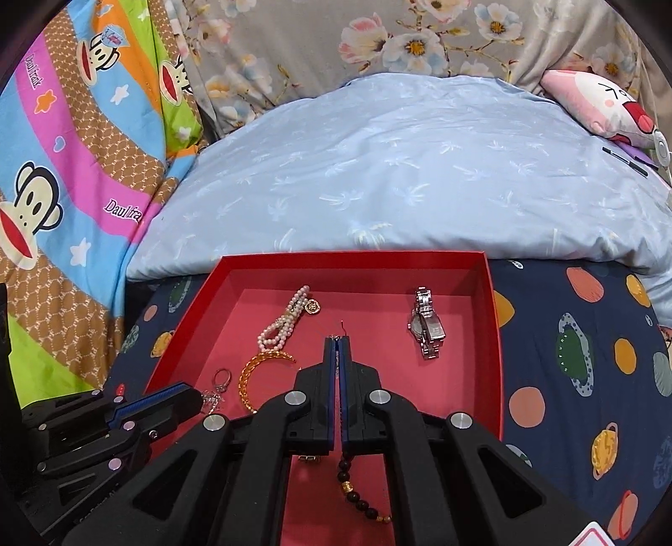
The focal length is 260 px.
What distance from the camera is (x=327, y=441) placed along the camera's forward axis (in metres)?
0.063

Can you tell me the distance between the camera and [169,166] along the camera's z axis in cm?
54.3

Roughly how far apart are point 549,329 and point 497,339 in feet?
0.291

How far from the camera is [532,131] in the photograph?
34.7 cm

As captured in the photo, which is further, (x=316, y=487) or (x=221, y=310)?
(x=221, y=310)

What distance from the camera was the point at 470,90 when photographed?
1.782 feet

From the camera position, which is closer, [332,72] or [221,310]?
[221,310]

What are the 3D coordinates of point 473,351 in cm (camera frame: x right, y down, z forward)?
(9.8, 4.9, 16.6)

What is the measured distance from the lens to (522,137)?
0.327m

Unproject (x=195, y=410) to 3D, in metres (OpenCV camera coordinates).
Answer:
(-0.081, 0.072, 0.119)

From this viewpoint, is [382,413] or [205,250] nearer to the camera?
[382,413]

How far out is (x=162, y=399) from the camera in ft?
0.341

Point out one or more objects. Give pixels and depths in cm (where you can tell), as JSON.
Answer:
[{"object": "silver watch", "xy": [426, 326], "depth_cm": 17.3}, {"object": "pink plush pillow", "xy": [601, 105]}, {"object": "cartoon-print blanket", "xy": [63, 147]}]

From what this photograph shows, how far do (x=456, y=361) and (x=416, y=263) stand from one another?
7.9cm

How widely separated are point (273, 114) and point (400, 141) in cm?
59.2

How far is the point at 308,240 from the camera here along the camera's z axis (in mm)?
243

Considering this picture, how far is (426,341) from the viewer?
17.1 cm

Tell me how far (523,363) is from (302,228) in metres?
0.236
